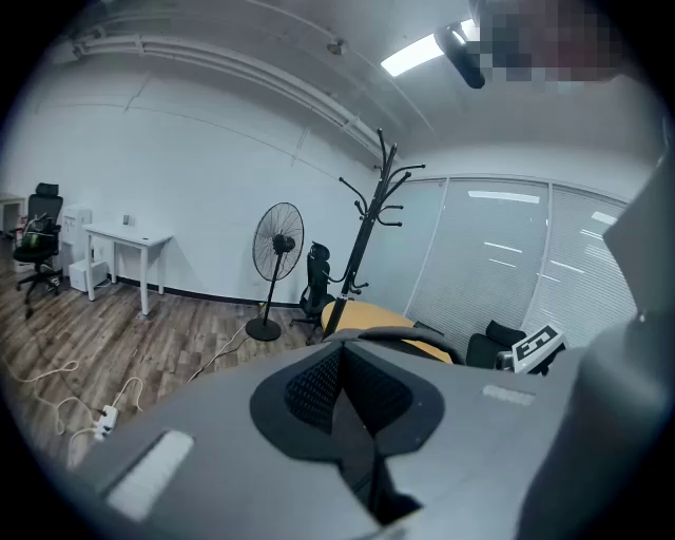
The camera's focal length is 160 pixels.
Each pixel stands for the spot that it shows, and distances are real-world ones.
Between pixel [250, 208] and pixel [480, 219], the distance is 8 ft.
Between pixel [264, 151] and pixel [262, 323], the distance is 7 ft.
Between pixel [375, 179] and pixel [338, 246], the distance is 4 ft.
